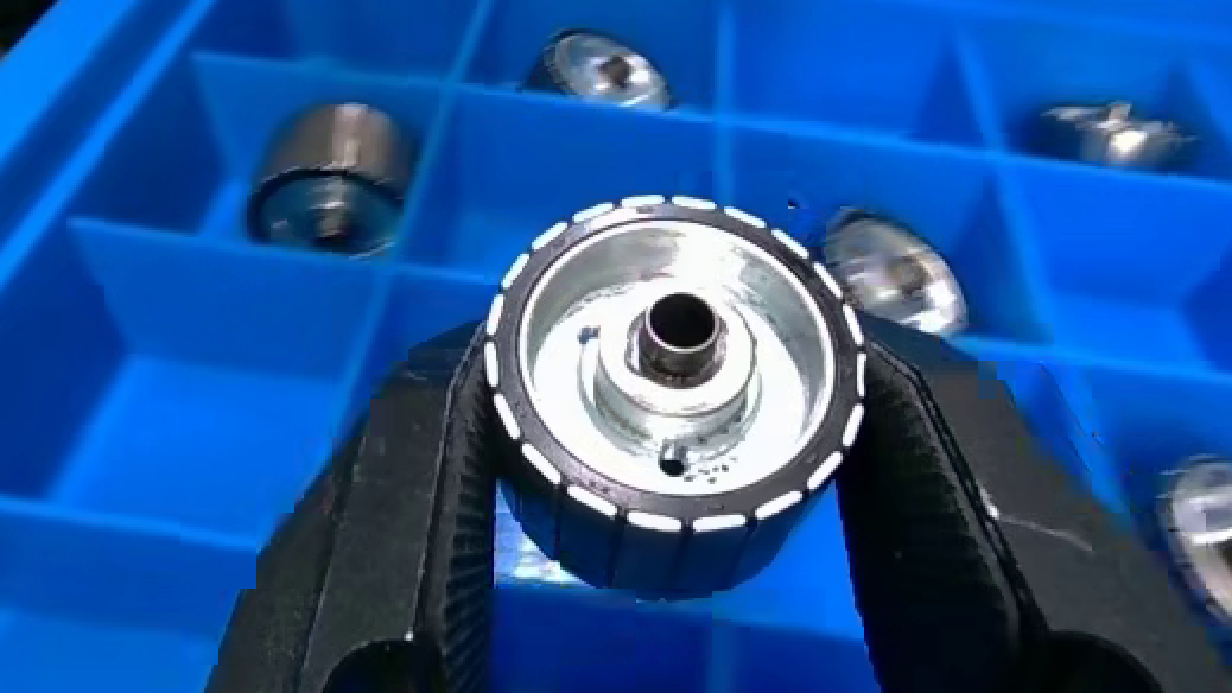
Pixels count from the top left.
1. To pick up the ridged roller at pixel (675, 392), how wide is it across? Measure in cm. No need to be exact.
3 cm
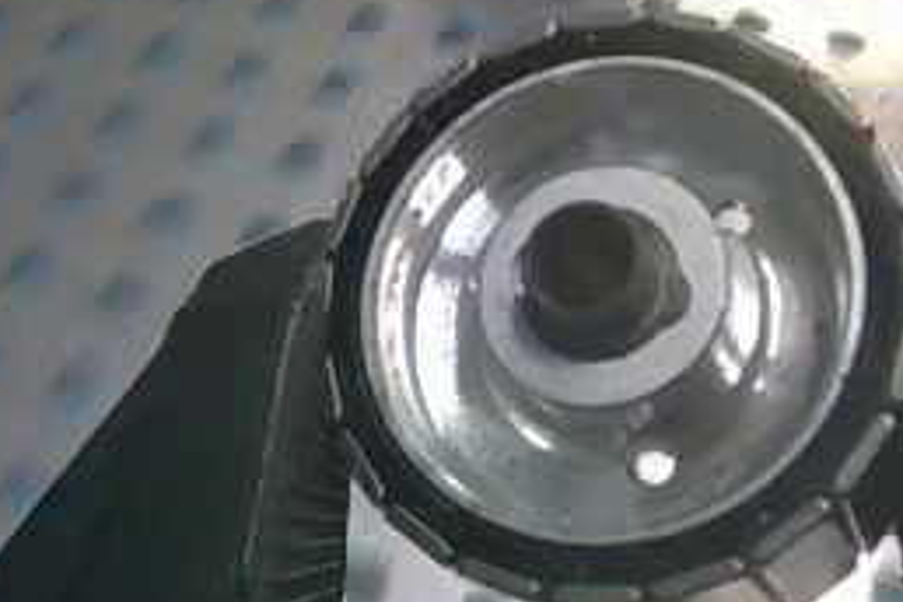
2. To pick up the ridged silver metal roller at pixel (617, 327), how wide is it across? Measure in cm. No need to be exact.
4 cm
